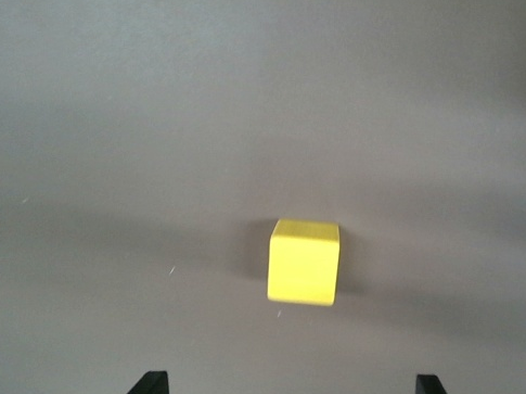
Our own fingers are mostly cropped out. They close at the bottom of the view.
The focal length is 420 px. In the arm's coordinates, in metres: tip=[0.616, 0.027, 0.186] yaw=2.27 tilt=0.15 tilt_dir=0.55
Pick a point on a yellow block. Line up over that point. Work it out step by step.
Yellow block: pixel (305, 246)
Where the gripper would land: (311, 261)
Error right in the image ≈ -0.004 m
Error up in the image ≈ 0.011 m
Image right, in the arm's axes = (cos(yaw), sin(yaw)) = (cos(2.27), sin(2.27)) = (-0.644, 0.765)
Image up, in the arm's axes = (-sin(yaw), cos(yaw)) = (-0.765, -0.644)
Move = error right × image right + error up × image up = -0.004 × (-0.644, 0.765) + 0.011 × (-0.765, -0.644) = (-0.006, -0.010) m
Goal = tip + move = (0.616, 0.027) + (-0.006, -0.010) = (0.610, 0.017) m
Length of the move = √((-0.006)² + (-0.010)²) = 0.012 m
Already lined up (within 0.02 m)? 0.012 < 0.02, so yes
